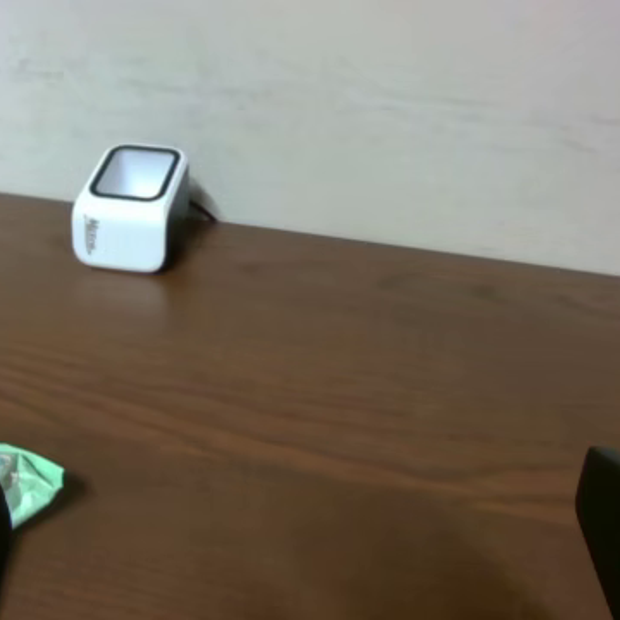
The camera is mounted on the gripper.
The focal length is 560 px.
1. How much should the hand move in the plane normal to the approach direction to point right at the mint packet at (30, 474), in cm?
12.5 cm to the left; 12.0 cm down.
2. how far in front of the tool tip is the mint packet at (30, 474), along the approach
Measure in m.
~0.145 m.
